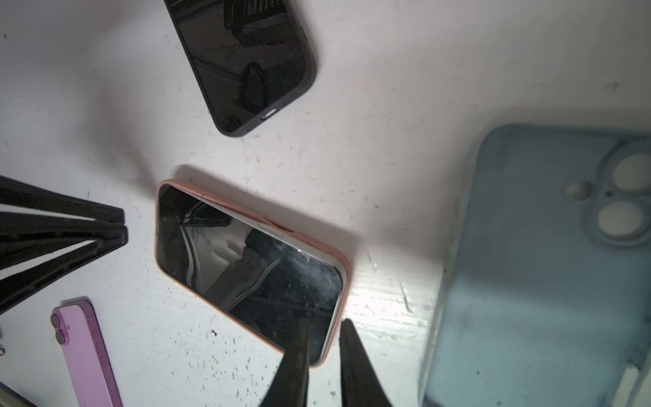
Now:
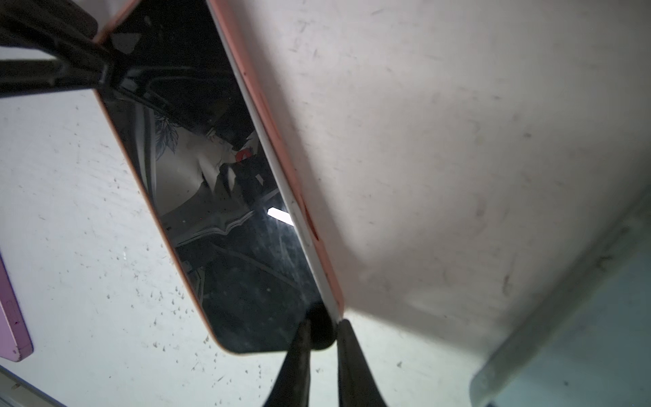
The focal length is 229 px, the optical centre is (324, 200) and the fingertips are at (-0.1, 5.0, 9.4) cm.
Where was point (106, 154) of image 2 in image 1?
[162, 273]
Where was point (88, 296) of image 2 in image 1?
[160, 375]
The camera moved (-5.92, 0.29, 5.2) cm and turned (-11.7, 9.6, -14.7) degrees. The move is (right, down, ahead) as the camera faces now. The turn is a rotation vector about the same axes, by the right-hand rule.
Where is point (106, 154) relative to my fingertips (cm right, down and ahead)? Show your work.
Match in image 1: (162, 273)
Lens distortion: small, but non-square pixels can throw off triangulation
Depth ≈ 11.9 cm
Right of the camera ≈ -11.4 cm
Down from the camera ≈ -2.2 cm
Offset = (right, down, depth) - fingertips = (-11.4, -2.2, 11.9) - (-0.1, 5.0, 9.4) = (-11.3, -7.2, 2.5) cm
Would closing now pinch that exact spot? no
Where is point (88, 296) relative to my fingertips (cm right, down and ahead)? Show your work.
Match in image 1: (160, 375)
Lens distortion: small, but non-square pixels can throw off triangulation
Depth ≈ 15.1 cm
Right of the camera ≈ -15.6 cm
Down from the camera ≈ 6.0 cm
Offset = (right, down, depth) - fingertips = (-15.6, 6.0, 15.1) - (-0.1, 5.0, 9.4) = (-15.5, 1.0, 5.7) cm
Would closing now pinch that exact spot? no
